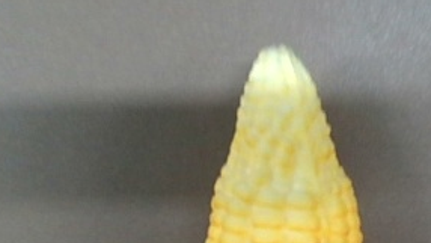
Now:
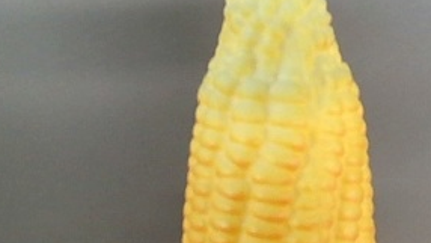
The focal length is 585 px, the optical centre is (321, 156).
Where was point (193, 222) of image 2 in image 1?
moved
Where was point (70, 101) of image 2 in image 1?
out of view
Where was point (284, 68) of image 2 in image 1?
moved
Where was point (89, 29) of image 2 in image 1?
out of view
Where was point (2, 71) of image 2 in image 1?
out of view
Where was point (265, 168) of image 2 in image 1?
moved
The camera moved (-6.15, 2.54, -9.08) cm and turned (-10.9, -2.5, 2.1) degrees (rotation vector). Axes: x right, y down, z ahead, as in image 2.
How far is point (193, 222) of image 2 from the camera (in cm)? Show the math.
Same point in image 1: it moved, so can't triangulate
Estimated depth ~ 12.2 cm
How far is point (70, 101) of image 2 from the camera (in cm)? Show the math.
Same point in image 1: out of view, so can't triangulate
Estimated depth ~ 27.0 cm
